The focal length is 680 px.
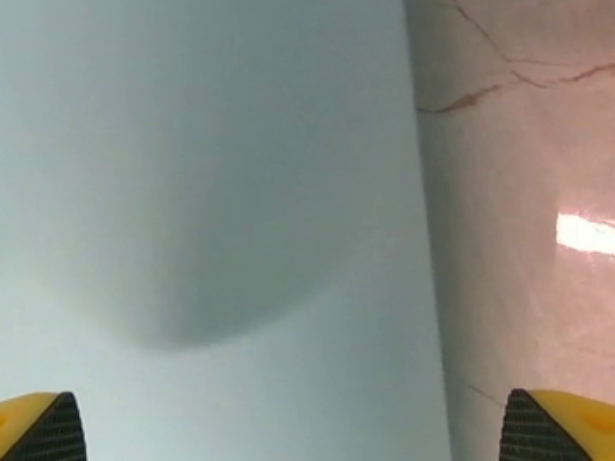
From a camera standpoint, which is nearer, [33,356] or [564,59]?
[564,59]

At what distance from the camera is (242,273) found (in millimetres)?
126

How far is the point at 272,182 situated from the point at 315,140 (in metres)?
0.011

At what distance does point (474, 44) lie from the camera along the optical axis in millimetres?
105

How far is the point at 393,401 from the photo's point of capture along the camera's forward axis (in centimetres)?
13.9

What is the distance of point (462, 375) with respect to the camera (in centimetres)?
14.0

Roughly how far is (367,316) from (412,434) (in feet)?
0.098

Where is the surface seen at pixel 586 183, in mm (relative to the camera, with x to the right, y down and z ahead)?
(42, -7, 104)

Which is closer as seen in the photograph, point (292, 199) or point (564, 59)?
point (564, 59)

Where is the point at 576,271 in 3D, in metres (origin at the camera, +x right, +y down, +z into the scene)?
(0.043, 0.007, 0.112)

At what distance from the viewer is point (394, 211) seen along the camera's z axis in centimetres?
12.3

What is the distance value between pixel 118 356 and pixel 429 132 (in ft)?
0.237

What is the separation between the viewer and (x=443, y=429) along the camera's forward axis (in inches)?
5.64

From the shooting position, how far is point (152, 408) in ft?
0.449

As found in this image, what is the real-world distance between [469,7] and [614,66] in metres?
0.023

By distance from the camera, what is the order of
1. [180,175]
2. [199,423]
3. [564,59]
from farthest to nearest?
[199,423] > [180,175] > [564,59]

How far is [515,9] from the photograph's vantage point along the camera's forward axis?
0.099 meters

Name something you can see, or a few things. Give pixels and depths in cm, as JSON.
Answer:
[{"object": "curved paper", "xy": [135, 99], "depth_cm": 11.3}]
